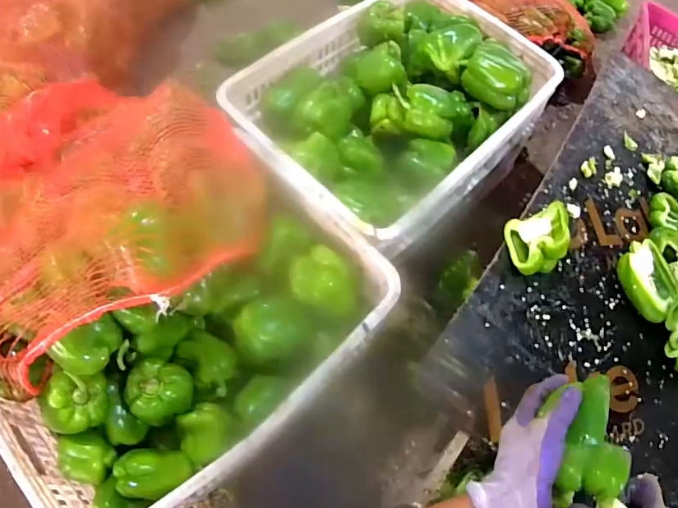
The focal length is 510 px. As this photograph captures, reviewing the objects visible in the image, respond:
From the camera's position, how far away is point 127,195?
541mm

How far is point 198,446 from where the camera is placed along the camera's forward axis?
60.2 cm

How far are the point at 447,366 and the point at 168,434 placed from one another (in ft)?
1.29

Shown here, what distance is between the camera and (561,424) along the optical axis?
347mm

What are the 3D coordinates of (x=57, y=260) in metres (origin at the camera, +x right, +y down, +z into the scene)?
(-0.336, 0.011, 0.542)

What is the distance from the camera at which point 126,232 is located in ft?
1.60

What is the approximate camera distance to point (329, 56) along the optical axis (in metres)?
0.85

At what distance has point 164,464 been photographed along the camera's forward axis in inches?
21.82

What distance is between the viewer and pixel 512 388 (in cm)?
52.4

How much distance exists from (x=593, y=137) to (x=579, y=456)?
0.57m

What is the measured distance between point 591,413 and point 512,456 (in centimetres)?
7.7

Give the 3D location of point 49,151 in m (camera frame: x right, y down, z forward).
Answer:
(-0.455, -0.161, 0.697)

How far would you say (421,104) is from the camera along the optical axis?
0.71 m

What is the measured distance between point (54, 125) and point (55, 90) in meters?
0.06

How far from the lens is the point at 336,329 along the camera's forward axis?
2.075 feet

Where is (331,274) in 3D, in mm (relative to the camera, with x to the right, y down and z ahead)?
(-9, 25, 620)
